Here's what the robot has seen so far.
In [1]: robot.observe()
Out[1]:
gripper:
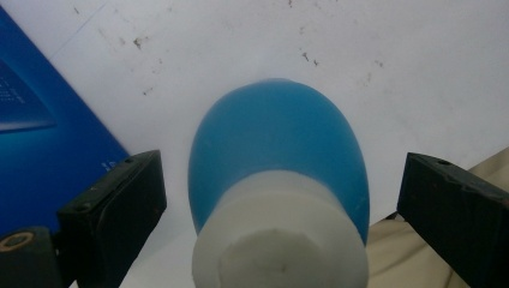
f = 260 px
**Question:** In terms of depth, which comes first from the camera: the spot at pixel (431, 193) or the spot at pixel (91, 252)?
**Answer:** the spot at pixel (91, 252)

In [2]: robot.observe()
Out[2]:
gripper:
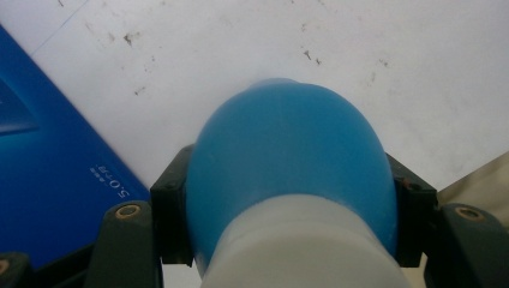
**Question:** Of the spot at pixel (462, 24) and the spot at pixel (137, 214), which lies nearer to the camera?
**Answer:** the spot at pixel (137, 214)

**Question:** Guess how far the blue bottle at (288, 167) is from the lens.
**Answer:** about 73 mm

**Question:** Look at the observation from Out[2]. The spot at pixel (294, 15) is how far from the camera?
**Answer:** about 195 mm

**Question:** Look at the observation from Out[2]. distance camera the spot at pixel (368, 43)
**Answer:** about 202 mm

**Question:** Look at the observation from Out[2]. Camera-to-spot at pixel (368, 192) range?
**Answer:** about 77 mm

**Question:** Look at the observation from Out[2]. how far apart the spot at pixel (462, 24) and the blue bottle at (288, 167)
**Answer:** about 223 mm

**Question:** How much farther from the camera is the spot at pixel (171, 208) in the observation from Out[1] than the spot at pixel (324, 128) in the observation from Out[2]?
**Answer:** 168 mm

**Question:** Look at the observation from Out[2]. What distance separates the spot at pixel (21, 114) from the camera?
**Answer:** about 166 mm

